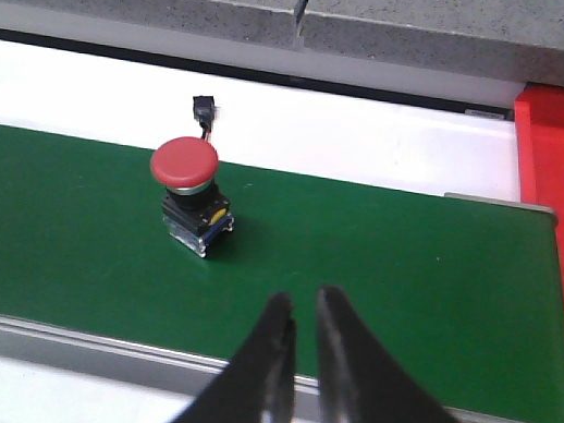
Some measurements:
(1) In this picture, how far from the camera is the green conveyor belt? Roughly is fine.
Solution: 34 cm
(2) Say the depth of the red button at (183, 164). Roughly is fine.
Solution: 30 cm
(3) How much is the width of the red button at (183, 164)? Roughly is fine.
Solution: 4 cm
(4) From where this photo was taken, how far away is the red plastic tray? Roughly is fine.
Solution: 52 cm
